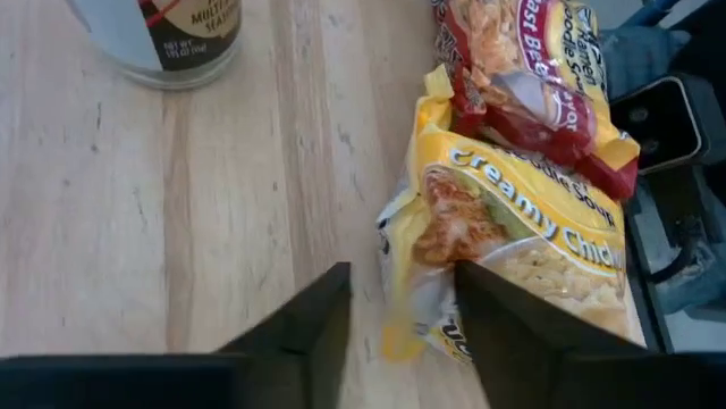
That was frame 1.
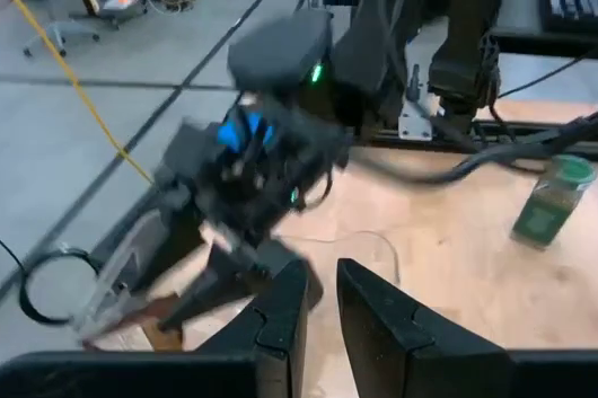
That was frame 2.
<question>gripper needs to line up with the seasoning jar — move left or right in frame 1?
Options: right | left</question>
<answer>left</answer>
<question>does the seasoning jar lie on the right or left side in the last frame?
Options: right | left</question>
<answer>right</answer>
